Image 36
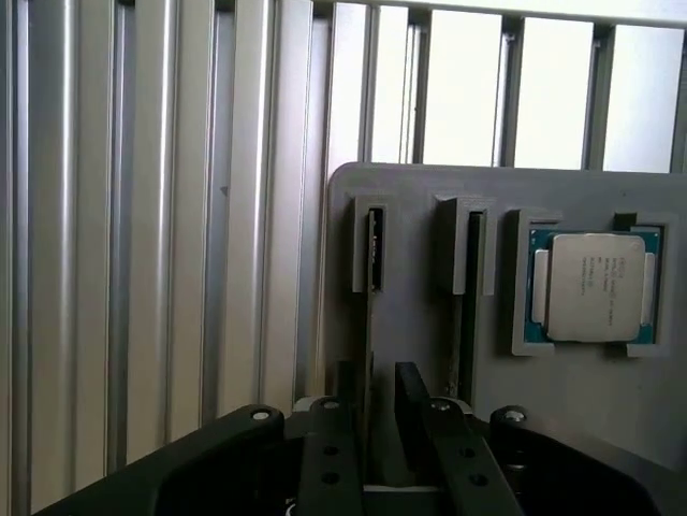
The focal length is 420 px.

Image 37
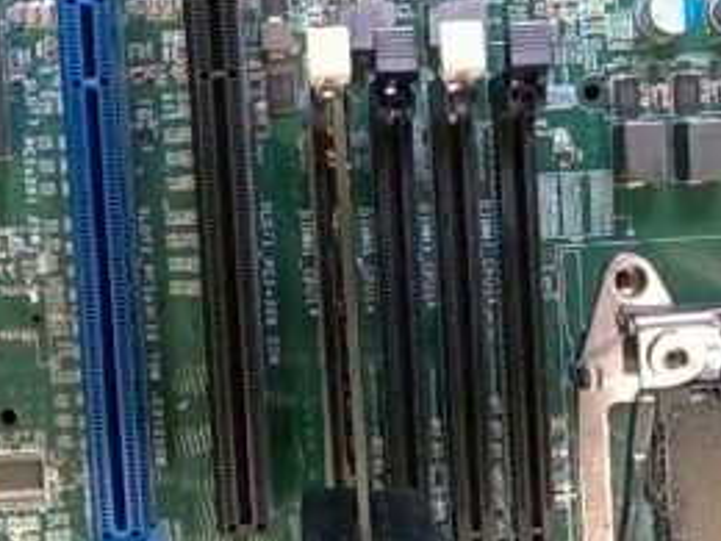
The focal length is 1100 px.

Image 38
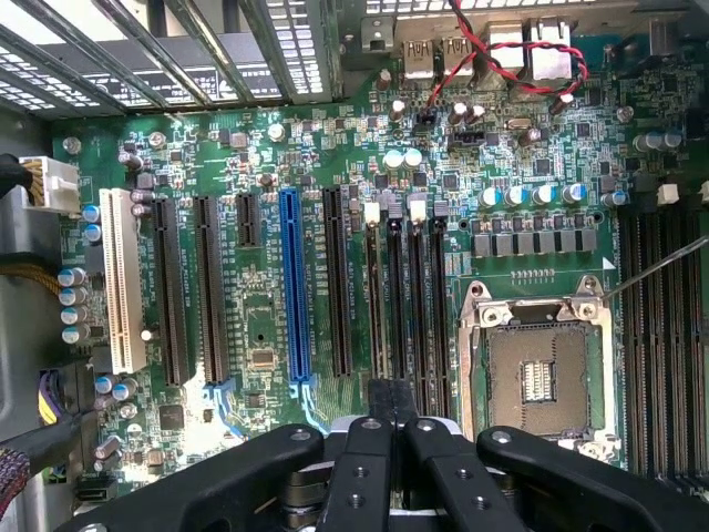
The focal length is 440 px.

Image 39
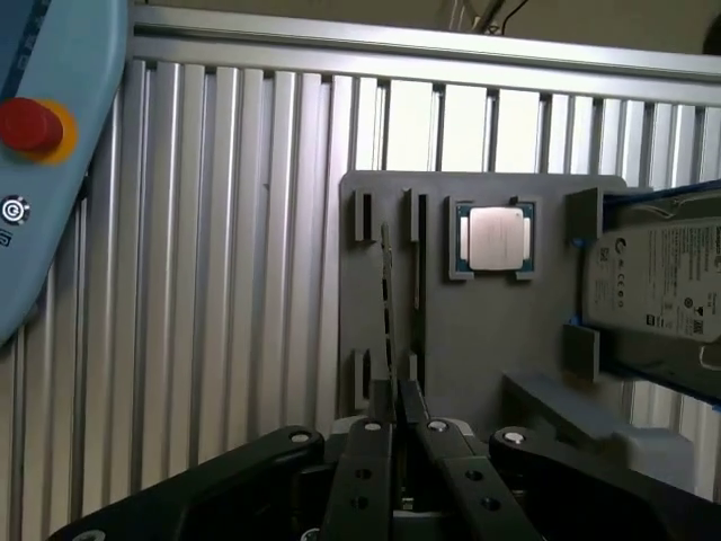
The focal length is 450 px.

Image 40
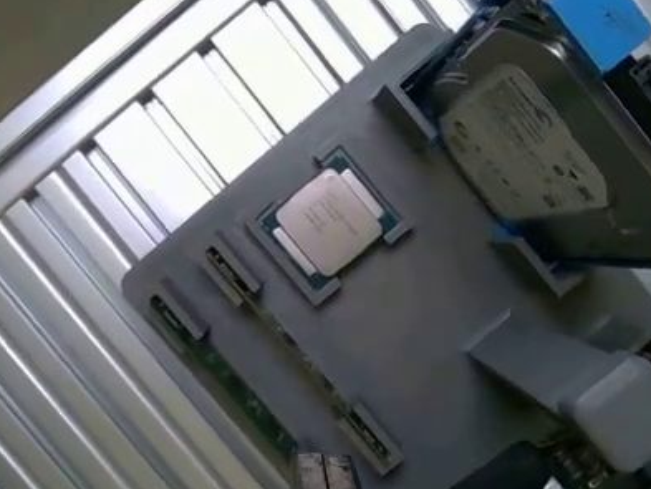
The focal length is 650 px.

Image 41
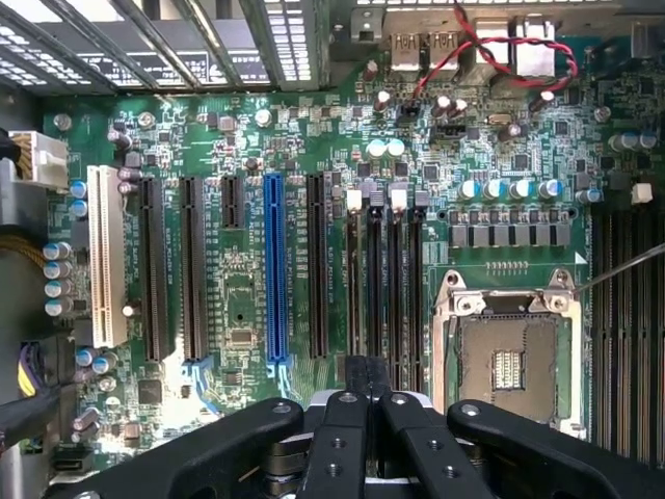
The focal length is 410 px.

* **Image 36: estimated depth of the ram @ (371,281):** 15.3 centimetres
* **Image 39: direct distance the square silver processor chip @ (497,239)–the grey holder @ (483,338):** 7.0 centimetres
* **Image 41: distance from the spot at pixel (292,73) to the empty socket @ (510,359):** 17.5 centimetres
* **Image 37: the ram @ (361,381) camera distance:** 18.7 centimetres
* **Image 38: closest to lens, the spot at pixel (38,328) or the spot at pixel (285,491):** The spot at pixel (285,491)
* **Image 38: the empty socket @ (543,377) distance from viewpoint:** 21.5 centimetres
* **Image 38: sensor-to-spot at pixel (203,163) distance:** 21.3 centimetres
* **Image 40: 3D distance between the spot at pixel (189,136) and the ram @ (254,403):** 14.2 centimetres
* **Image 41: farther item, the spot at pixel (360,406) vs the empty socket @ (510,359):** The empty socket @ (510,359)
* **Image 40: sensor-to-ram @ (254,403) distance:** 32.5 centimetres
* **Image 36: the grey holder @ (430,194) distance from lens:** 17.3 centimetres
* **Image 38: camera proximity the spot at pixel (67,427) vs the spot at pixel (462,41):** The spot at pixel (67,427)
